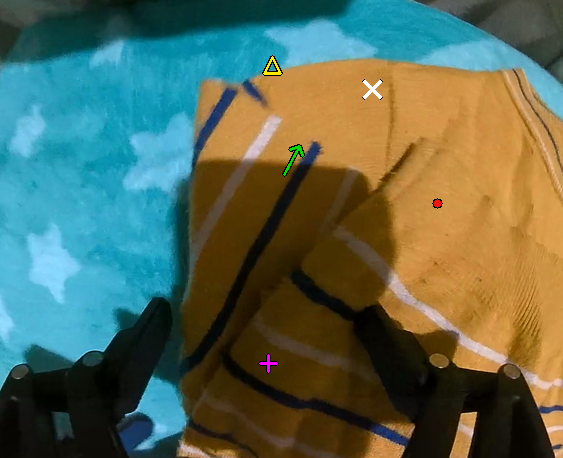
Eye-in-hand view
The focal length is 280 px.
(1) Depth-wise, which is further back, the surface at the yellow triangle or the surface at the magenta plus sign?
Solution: surface at the yellow triangle
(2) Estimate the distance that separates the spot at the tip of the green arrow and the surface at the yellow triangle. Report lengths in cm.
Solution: 5.8
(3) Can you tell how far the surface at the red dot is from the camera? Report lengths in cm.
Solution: 9.9
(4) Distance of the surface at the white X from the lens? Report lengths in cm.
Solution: 11.1
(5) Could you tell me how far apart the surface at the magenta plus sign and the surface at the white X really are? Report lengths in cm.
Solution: 11.9
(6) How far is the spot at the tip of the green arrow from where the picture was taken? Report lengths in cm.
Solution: 10.5
